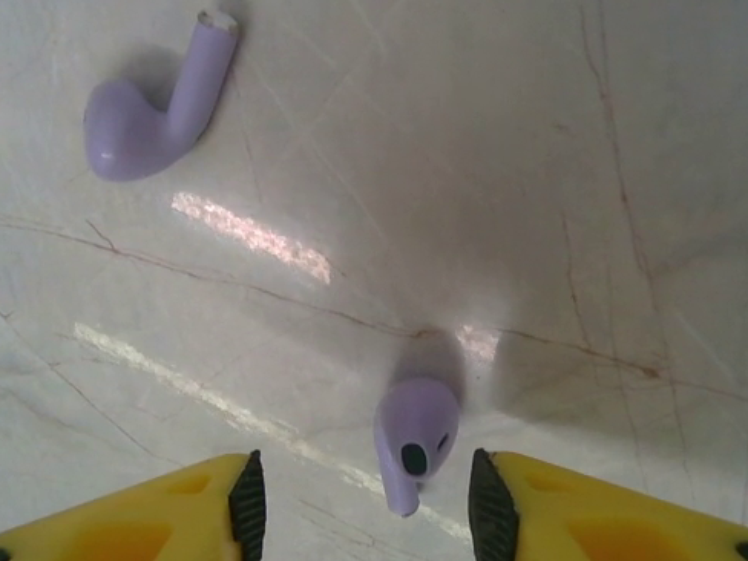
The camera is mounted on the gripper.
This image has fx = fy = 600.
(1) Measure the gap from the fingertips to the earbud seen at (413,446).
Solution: approximately 9 mm
